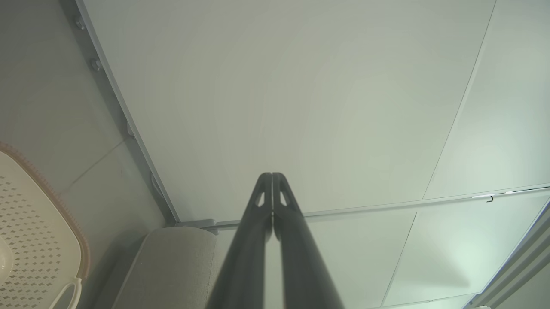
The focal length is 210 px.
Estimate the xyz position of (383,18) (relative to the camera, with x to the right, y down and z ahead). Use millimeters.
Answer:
(306, -367, 578)

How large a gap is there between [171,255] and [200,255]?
7.8cm

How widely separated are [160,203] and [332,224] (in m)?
0.813

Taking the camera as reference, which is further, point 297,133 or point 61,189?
point 297,133

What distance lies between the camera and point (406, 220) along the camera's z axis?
1038 millimetres

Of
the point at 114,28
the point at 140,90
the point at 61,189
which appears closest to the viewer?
the point at 61,189

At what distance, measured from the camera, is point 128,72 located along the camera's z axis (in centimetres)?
62.8

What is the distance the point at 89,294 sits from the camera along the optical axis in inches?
20.83

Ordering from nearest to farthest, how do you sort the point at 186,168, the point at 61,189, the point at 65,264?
1. the point at 65,264
2. the point at 61,189
3. the point at 186,168

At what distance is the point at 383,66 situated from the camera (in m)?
0.649

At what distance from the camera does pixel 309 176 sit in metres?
0.872

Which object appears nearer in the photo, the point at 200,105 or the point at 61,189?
the point at 61,189

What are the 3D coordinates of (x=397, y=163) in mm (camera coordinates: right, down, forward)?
(499, 58, 854)

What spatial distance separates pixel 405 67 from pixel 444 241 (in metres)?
1.066

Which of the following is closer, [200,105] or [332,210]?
[200,105]

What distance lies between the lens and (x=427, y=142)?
31.50 inches

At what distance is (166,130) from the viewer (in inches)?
28.89

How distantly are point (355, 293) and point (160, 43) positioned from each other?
5.806 ft

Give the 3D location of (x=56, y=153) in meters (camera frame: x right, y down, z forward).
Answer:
(-0.527, 0.011, 0.493)

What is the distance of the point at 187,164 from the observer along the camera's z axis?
31.99 inches

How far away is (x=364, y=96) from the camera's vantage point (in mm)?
697

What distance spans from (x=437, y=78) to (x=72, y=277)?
1.049 meters

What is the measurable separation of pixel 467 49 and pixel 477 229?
102.9 centimetres
